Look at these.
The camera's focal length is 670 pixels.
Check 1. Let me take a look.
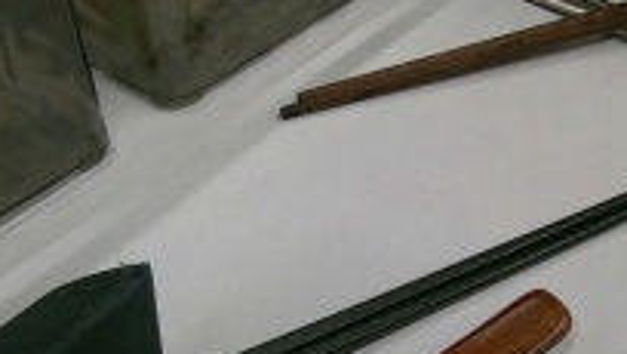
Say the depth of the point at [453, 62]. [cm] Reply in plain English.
The camera's distance to the point at [453, 62] comes out to 26.1 centimeters.
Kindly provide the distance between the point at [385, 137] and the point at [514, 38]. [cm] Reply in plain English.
The point at [514, 38] lies at a distance from the point at [385, 137] of about 7.8 centimeters.
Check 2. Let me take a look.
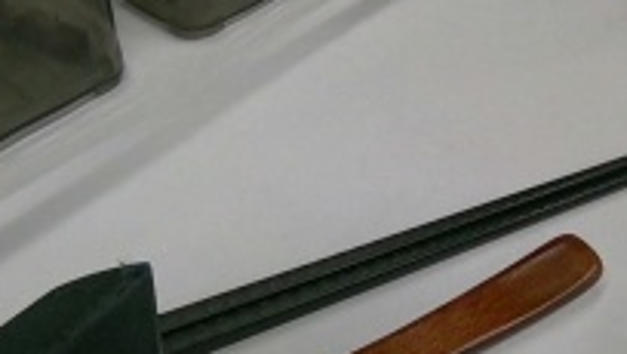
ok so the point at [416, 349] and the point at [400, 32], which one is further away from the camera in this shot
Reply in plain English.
Between the point at [416, 349] and the point at [400, 32], the greater distance from the camera belongs to the point at [400, 32].
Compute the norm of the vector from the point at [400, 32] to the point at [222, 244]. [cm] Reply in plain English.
The Euclidean distance from the point at [400, 32] to the point at [222, 244] measures 11.3 centimeters.
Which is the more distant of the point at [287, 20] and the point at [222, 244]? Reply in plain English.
Comparing the point at [287, 20] with the point at [222, 244], the object at greater depth is the point at [287, 20].
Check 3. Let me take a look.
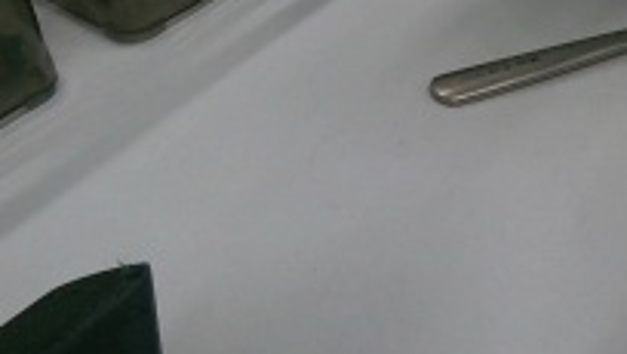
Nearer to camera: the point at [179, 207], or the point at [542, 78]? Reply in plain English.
Comparing the point at [179, 207] and the point at [542, 78], the smaller distance from the camera belongs to the point at [179, 207].
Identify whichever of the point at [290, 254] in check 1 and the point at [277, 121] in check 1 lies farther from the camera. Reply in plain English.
Looking at the point at [290, 254] in check 1 and the point at [277, 121] in check 1, the one further back is the point at [277, 121] in check 1.
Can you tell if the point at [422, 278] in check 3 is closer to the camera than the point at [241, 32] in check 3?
yes
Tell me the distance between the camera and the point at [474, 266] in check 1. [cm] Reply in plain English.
The camera sees the point at [474, 266] in check 1 at a depth of 18.9 centimeters.
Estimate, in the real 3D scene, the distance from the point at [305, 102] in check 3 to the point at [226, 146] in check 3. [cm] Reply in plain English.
The distance separating the point at [305, 102] in check 3 and the point at [226, 146] in check 3 is roughly 2.9 centimeters.
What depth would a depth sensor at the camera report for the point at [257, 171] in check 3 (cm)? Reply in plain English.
From where the picture was taken, the point at [257, 171] in check 3 is about 19.0 centimeters away.
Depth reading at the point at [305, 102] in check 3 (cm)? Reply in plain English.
The distance between the lens and the point at [305, 102] in check 3 is 20.9 centimeters.
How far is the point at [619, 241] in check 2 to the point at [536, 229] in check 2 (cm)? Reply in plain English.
The direct distance between the point at [619, 241] in check 2 and the point at [536, 229] in check 2 works out to 2.4 centimeters.
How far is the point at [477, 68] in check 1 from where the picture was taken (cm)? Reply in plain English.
The camera's distance to the point at [477, 68] in check 1 comes out to 26.6 centimeters.
